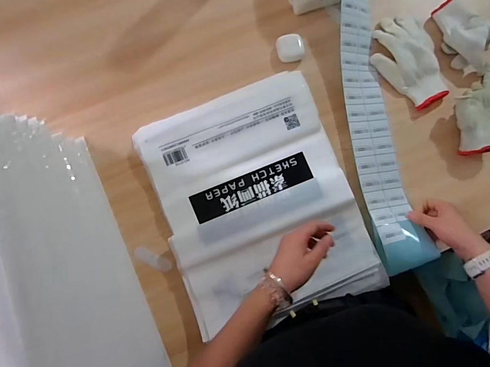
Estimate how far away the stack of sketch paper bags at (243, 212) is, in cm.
54.6
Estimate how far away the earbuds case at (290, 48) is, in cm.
61.1
